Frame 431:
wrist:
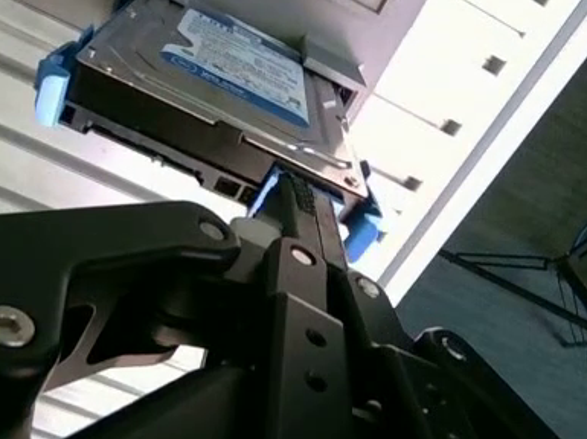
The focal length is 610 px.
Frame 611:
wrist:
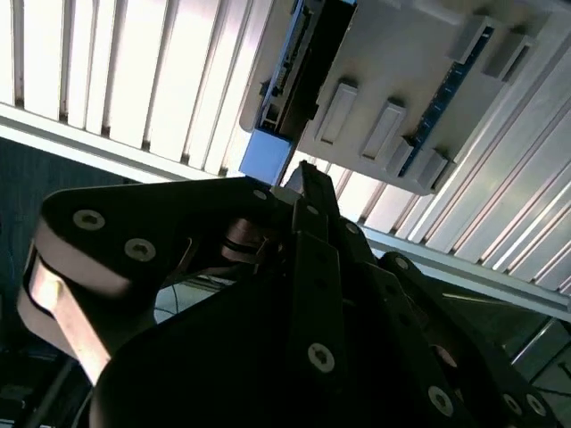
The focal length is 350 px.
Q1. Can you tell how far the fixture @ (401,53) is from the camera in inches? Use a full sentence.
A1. The fixture @ (401,53) has a depth from the camera of 11.6 inches.

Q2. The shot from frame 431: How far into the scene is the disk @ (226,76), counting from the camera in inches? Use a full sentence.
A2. Relative to the camera, the disk @ (226,76) sits at a depth of 8.8 inches.

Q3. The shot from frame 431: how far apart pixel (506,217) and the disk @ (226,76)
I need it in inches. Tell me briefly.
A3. Between pixel (506,217) and the disk @ (226,76), the distance is 46.7 inches.

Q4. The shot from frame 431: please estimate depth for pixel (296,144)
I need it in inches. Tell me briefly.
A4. Measured from the camera, pixel (296,144) is 8.0 inches away.

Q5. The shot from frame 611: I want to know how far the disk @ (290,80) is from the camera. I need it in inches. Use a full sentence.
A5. The camera's distance to the disk @ (290,80) comes out to 6.6 inches.

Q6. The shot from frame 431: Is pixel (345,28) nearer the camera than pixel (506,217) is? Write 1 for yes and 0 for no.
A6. 1

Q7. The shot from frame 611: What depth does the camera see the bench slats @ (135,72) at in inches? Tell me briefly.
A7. The bench slats @ (135,72) are at a depth of 12.3 inches.

